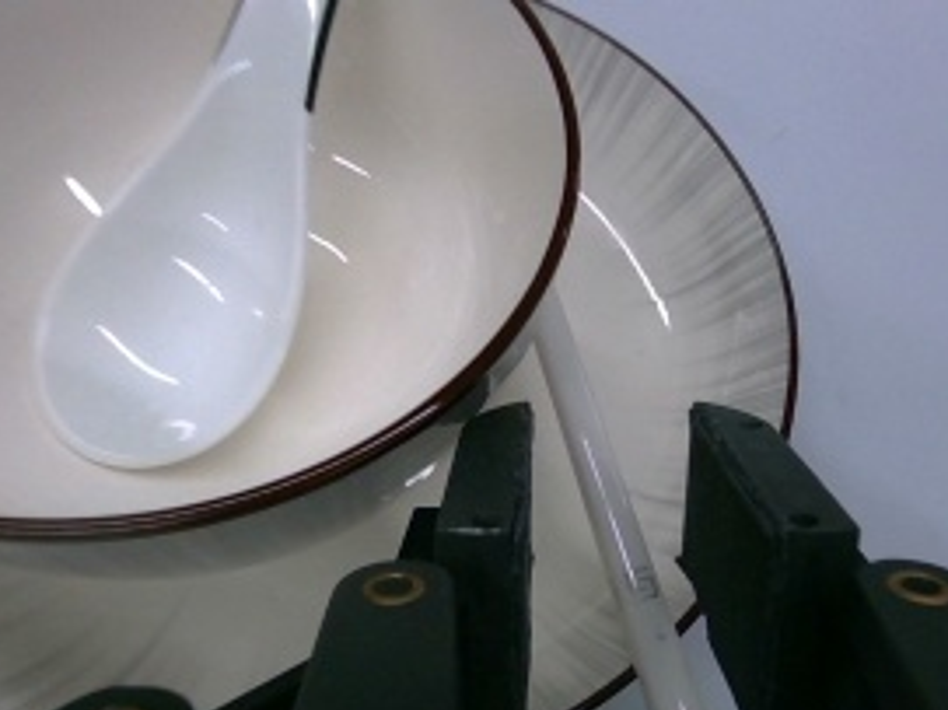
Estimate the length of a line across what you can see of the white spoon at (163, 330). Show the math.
True size ≈ 6.9 cm
Endpoints: (80, 454), (306, 121)
Apparent size = √((306 - 80)² + (454 - 121)²) = 402 px
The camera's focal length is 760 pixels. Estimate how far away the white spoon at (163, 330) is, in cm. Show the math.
Distance = focal length · true size / apparent size = 760 · 6.9 / 402 = 13.0 cm
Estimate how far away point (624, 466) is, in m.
0.15
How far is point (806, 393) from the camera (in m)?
0.18
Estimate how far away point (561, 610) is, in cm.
13.7
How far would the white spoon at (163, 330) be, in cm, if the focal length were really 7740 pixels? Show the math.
Distance = focal length · true size / apparent size = 7740 · 6.9 / 402 = 132.9 cm
